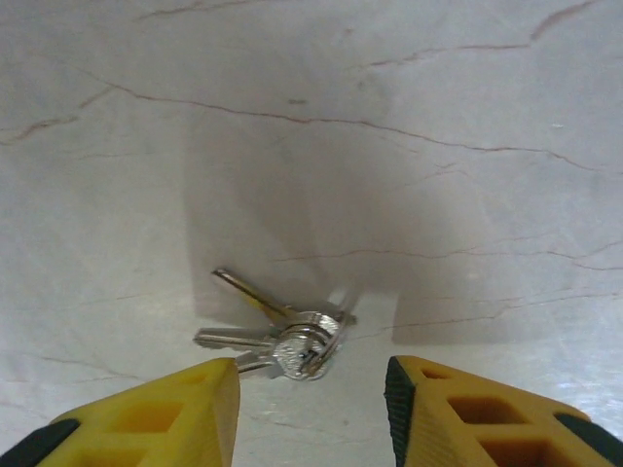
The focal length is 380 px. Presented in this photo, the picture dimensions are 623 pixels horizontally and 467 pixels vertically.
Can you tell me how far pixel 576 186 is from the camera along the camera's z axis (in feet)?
0.279

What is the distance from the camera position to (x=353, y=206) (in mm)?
91

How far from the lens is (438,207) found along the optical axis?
0.294ft

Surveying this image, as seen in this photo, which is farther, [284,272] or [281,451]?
[281,451]

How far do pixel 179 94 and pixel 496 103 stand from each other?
0.070 meters

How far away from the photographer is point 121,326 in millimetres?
110

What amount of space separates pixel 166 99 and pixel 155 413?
66mm

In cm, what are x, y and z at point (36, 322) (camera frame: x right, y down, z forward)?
(-8.0, 2.6, 11.2)

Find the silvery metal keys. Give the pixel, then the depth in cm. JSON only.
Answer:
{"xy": [282, 336], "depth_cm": 10.5}

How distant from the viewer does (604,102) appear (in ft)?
0.258

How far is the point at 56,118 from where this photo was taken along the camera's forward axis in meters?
0.090

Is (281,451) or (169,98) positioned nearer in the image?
(169,98)

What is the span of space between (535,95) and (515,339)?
6.0cm

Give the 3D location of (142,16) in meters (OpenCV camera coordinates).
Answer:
(-0.035, -0.047, 0.081)

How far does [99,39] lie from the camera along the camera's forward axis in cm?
8.3

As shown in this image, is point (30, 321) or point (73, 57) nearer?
point (73, 57)

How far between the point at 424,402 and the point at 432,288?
3.6 centimetres

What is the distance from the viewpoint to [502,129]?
82 mm

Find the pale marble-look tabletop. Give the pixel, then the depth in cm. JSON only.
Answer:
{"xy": [438, 117], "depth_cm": 8.3}
